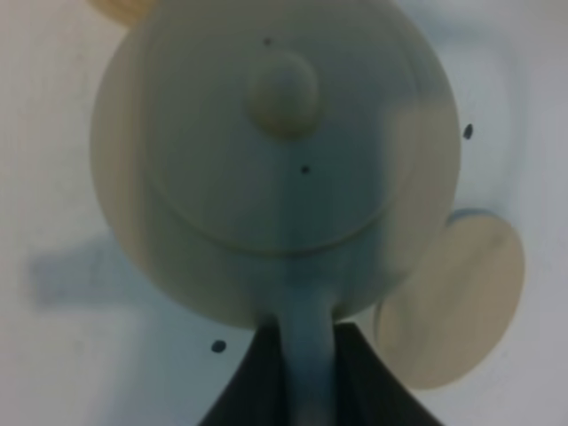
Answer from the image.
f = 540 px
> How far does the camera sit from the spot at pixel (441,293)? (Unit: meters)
0.314 meters
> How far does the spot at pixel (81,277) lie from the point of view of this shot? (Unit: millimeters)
222 millimeters
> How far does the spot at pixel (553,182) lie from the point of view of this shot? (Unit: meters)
0.340 meters
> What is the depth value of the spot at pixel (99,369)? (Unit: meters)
0.241 meters
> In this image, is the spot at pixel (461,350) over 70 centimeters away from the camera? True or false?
false
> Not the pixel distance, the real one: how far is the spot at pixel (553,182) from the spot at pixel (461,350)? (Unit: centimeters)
12.0 centimeters
